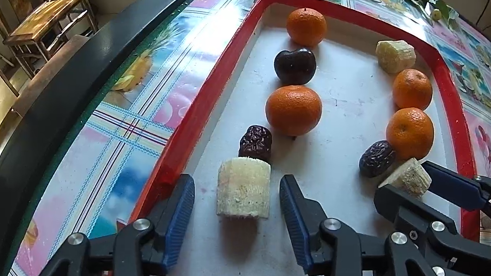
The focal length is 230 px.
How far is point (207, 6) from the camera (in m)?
0.239
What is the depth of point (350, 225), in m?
0.113
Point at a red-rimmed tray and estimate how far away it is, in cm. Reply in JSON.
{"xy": [186, 150], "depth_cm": 12.1}
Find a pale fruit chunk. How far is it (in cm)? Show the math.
Location: (242, 190)
Opposite edges: (217, 186), (269, 188)
Apparent size = sqrt((269 - 217)^2 + (188 - 186)^2) = 52 px
True size: about 2.4 cm
Depth = focal length * true size / apparent size = 230 * 2.4 / 52 = 10.6 cm
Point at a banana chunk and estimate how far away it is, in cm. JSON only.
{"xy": [410, 177], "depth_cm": 10.1}
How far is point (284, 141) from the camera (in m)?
0.142
